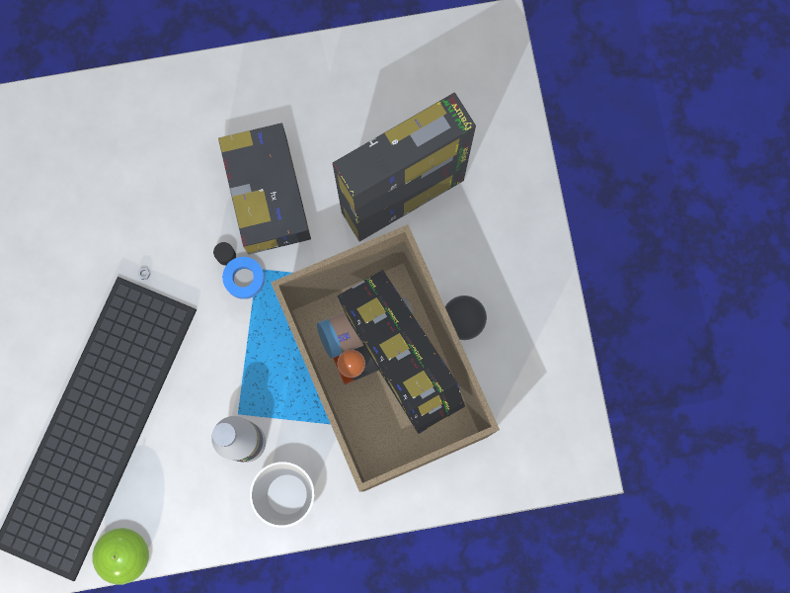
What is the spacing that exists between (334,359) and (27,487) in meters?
0.489

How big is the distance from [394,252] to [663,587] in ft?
3.595

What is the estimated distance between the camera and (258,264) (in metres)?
1.779

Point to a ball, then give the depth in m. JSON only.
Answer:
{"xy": [351, 363], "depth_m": 1.664}

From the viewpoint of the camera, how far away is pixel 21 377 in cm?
177.1

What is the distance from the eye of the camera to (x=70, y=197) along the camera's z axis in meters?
1.817

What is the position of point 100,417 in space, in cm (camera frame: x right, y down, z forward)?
(-43.7, 17.9, 174.4)

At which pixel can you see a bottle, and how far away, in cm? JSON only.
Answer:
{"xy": [238, 439], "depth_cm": 156.2}

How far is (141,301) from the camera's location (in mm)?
1773

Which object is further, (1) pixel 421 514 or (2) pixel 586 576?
(2) pixel 586 576

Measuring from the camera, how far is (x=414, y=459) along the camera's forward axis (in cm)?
174.7

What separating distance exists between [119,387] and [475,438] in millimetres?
560

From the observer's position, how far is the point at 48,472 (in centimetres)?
173.0

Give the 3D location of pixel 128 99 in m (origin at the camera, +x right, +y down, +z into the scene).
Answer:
(-0.417, -0.309, 1.844)

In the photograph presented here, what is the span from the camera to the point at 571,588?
2.380 metres

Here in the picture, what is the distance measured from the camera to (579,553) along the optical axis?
7.847 feet

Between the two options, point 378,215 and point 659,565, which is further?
point 659,565

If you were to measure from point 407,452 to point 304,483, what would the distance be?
0.520 ft
